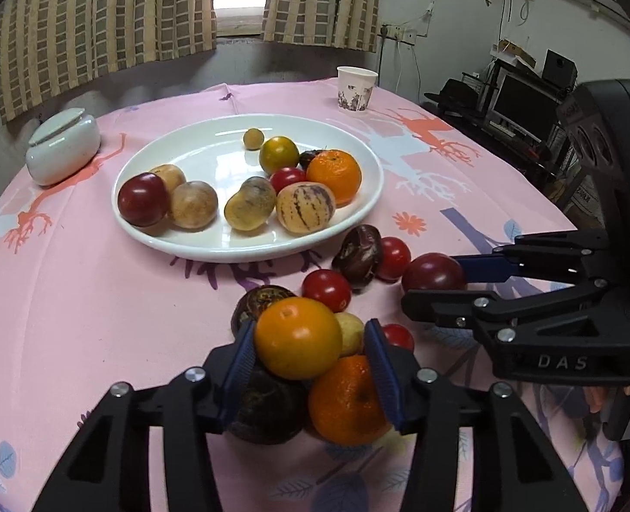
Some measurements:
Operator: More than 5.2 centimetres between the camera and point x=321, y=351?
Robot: Yep.
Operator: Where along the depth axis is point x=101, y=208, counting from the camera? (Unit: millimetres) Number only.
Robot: 206
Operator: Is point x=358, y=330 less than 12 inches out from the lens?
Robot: Yep.
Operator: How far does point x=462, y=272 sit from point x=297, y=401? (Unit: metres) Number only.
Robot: 0.118
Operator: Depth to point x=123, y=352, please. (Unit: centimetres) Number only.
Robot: 12.7
